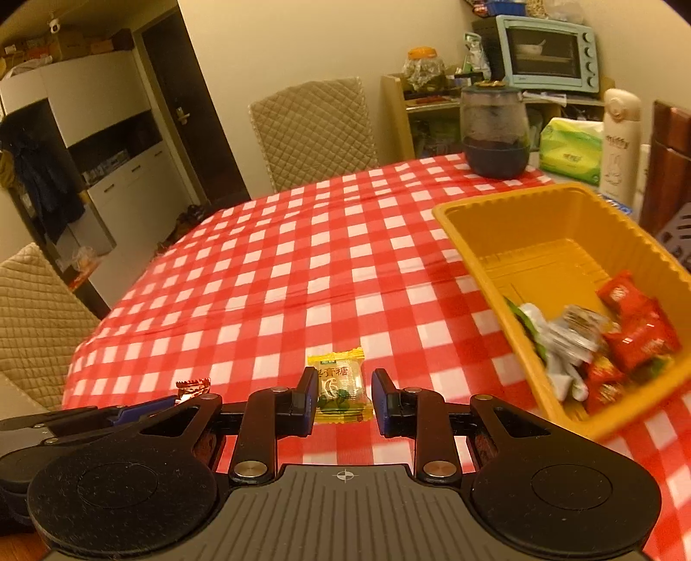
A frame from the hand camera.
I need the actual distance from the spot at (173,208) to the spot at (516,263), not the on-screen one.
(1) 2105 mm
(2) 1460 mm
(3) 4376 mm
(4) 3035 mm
4
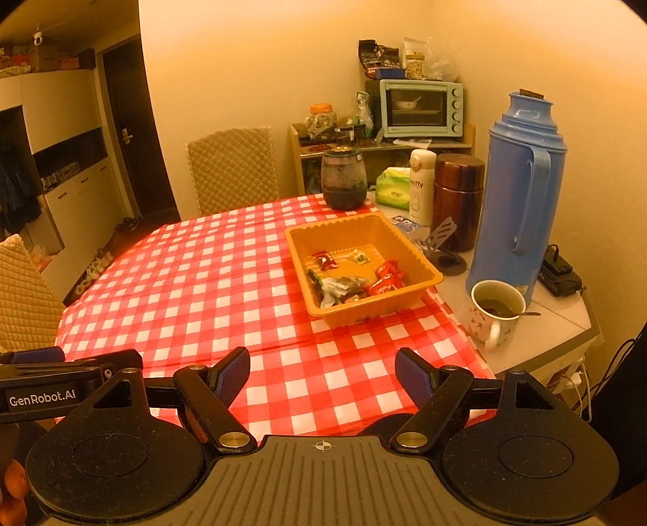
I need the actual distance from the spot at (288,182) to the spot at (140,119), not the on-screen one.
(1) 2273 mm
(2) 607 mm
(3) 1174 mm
1
